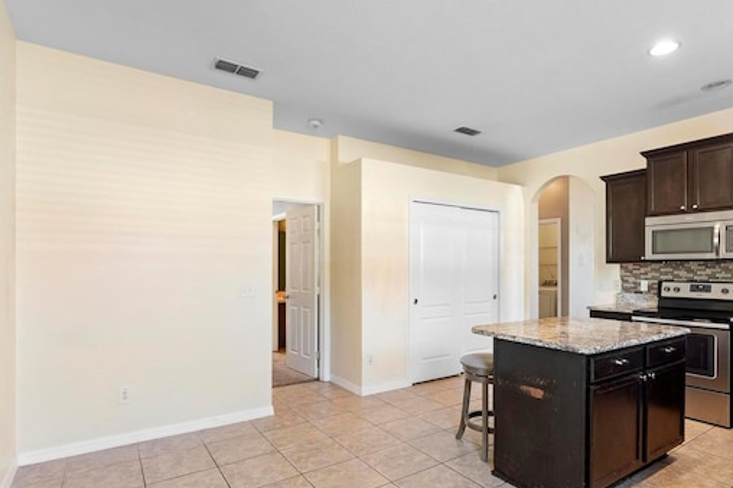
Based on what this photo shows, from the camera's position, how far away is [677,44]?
9.27 feet

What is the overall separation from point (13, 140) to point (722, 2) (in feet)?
14.4

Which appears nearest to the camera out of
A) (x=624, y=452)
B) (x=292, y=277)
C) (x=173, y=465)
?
(x=624, y=452)

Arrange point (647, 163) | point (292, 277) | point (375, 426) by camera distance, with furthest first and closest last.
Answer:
point (292, 277) → point (647, 163) → point (375, 426)

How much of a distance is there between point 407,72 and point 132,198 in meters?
2.30

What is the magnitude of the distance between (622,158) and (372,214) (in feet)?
9.42

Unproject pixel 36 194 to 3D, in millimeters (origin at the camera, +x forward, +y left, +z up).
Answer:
(3135, 2224, 328)

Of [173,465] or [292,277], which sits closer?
[173,465]

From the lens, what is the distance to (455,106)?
4076 millimetres

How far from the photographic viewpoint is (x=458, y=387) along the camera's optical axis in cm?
467

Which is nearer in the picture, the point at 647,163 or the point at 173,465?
the point at 173,465

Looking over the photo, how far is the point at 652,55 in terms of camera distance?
299cm

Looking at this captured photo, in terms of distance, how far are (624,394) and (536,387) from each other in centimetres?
50

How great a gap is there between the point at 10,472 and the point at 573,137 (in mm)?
5664

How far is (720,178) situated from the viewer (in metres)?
3.61

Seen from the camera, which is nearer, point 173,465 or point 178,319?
point 173,465

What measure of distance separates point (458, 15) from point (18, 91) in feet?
9.65

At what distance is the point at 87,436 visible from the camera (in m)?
3.19

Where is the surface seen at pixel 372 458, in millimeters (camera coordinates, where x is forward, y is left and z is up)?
(2940, -50, -1489)

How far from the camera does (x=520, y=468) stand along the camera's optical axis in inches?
96.2

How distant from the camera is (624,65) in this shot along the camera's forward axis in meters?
3.15

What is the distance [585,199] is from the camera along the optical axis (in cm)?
686

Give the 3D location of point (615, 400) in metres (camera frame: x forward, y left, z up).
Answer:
(2.27, -1.38, -0.87)
